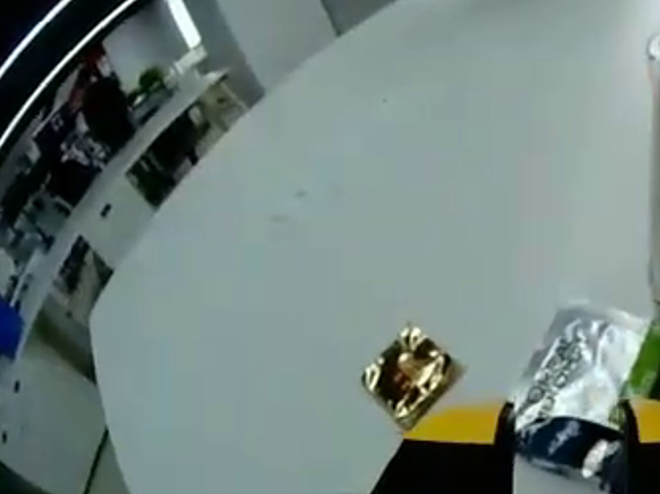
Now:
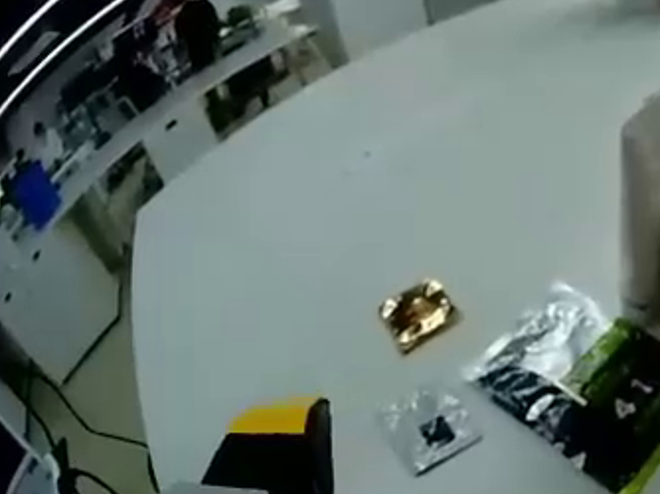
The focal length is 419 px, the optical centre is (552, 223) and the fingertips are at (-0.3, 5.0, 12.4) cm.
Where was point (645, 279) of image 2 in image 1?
out of view
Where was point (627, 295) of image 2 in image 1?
out of view
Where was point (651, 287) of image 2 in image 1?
out of view
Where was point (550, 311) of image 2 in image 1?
[568, 334]
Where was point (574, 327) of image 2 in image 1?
[603, 347]
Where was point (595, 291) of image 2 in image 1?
[614, 296]
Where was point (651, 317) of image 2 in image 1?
out of view
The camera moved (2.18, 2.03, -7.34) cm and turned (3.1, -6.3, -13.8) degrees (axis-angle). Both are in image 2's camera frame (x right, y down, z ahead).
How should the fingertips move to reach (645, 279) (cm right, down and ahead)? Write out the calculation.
Match in image 1: out of view, so can't triangulate
Depth ≈ 27.9 cm
Right of the camera = (x − centre x) × depth ÷ focal length = (645 − 552) × 27.9 ÷ 419 = 6.2 cm
Down from the camera = (y − centre y) × depth ÷ focal length = (279 − 223) × 27.9 ÷ 419 = 3.7 cm
From the fingertips = (right, down, depth) − fingertips = (6.2, 3.7, 27.9) − (-0.3, 5.0, 12.4) = (6.5, -1.3, 15.5) cm
Between the fingers? no
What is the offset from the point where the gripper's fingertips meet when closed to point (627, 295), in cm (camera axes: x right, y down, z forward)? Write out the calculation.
Match in image 1: out of view, so can't triangulate
Depth ≈ 29.7 cm
Right of the camera = (x − centre x) × depth ÷ focal length = (627 − 552) × 29.7 ÷ 419 = 5.3 cm
Down from the camera = (y − centre y) × depth ÷ focal length = (295 − 223) × 29.7 ÷ 419 = 5.1 cm
From the fingertips = (right, down, depth) − fingertips = (5.3, 5.1, 29.7) − (-0.3, 5.0, 12.4) = (5.6, 0.1, 17.3) cm
Between the fingers? no
